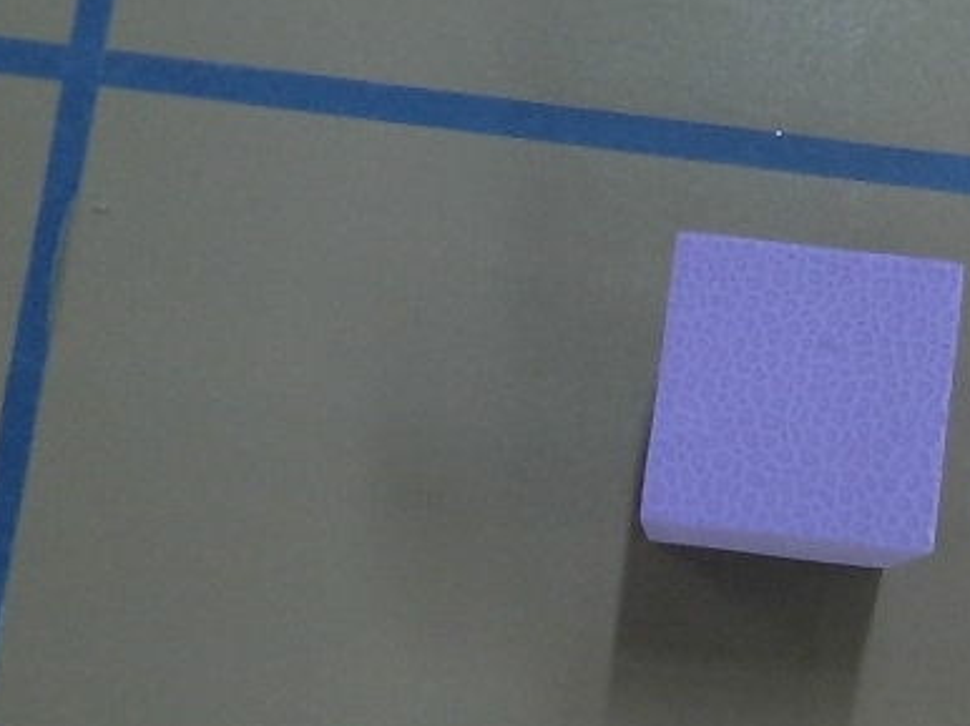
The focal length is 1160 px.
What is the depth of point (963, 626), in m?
0.296
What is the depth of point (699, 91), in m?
0.305
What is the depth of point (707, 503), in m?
0.238
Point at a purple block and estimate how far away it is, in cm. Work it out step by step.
Pixel: (807, 360)
Edge pixels: (660, 385), (947, 418)
Apparent size = sqrt((947 - 660)**2 + (418 - 385)**2) = 289 px
Physical size ~ 5.9 cm
Distance from the camera = focal length * physical size / apparent size = 1160 * 5.9 / 289 = 23.7 cm
